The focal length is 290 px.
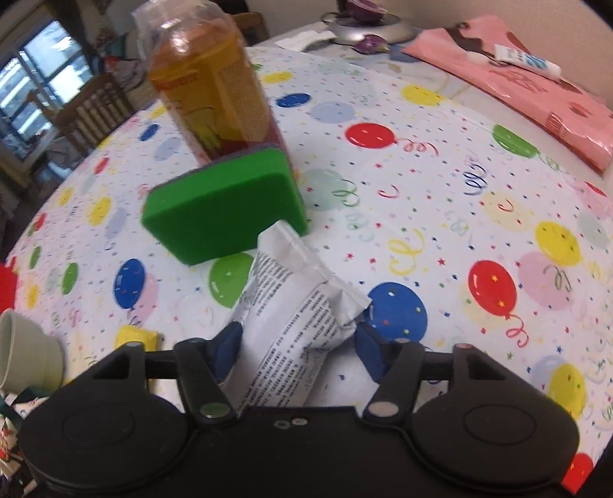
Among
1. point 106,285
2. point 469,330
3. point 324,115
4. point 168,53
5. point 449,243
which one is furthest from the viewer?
point 324,115

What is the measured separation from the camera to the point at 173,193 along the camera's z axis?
6.65 inches

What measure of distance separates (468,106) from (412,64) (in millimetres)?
127

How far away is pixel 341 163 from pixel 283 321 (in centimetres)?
16.6

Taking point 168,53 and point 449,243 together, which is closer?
point 168,53

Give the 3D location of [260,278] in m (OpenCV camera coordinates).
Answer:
(-0.019, 0.007, 0.142)

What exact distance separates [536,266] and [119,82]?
190.7cm

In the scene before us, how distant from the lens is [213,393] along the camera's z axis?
0.064 m

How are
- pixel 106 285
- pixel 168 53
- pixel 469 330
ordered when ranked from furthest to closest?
pixel 106 285
pixel 469 330
pixel 168 53

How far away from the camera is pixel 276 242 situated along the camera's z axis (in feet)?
0.509

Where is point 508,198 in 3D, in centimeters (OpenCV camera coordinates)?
(16.8, -5.3, 18.1)

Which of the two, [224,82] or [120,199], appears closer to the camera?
[224,82]

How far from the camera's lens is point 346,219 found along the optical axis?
0.685 ft

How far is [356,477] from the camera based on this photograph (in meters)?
0.039

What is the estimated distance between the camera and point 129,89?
1214 millimetres

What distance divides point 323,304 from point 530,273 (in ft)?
0.494

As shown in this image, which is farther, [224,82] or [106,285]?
[106,285]

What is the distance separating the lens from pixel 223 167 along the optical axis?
0.550ft

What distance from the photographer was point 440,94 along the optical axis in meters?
0.262

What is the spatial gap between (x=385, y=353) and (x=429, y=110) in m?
0.269

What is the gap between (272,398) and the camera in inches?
4.70

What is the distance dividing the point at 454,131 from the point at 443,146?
2.9 centimetres

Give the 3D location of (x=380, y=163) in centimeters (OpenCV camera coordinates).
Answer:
(6.9, -8.6, 22.8)
